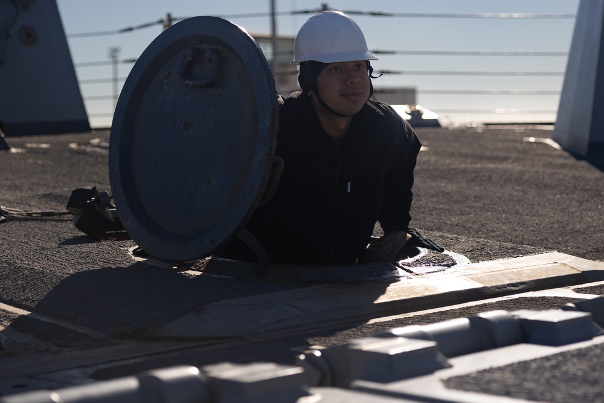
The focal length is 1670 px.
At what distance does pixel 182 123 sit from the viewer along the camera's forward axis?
7.80 meters

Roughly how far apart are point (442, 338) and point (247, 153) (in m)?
2.82

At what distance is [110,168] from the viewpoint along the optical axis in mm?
8286

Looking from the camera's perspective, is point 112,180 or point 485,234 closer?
point 112,180

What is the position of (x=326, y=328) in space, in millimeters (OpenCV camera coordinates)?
(91, 472, 6188)

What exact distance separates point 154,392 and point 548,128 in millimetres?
27779

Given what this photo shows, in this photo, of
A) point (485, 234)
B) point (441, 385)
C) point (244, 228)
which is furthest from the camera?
point (485, 234)

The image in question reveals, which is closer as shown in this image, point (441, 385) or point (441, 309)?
point (441, 385)

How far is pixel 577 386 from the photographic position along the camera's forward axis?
402 centimetres

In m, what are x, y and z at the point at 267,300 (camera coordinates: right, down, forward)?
(-0.13, 0.39, 6.58)

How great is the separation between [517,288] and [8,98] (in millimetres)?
18886

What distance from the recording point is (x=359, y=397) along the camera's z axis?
3630 mm

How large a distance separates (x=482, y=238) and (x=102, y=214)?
2.39 metres

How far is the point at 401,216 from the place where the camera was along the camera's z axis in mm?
8970

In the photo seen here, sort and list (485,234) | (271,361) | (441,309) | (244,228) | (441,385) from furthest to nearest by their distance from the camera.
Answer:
(485,234) → (244,228) → (441,309) → (271,361) → (441,385)

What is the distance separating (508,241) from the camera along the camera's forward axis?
10.2 metres

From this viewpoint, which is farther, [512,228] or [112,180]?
[512,228]

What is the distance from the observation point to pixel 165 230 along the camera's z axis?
25.8 feet

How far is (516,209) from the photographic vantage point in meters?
12.8

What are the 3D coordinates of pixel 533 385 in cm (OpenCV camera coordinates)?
(55, 44, 395)

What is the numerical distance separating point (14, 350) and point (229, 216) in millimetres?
1646

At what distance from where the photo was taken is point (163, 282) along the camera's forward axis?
288 inches

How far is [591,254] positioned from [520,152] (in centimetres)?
1228
